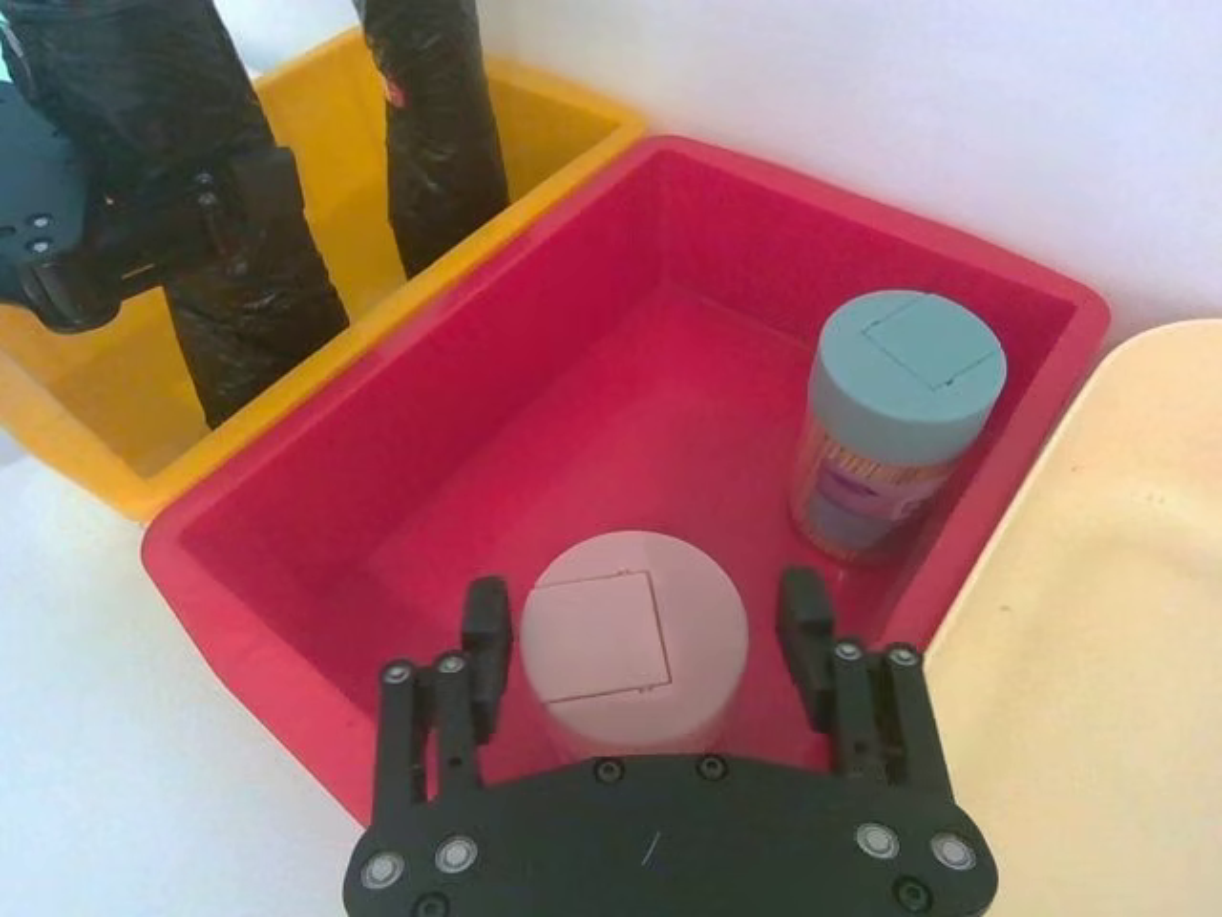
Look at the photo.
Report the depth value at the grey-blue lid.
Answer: Approx. 19.6 cm.
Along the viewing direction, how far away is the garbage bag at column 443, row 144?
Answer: Approx. 28.8 cm.
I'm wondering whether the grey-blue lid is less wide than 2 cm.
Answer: No.
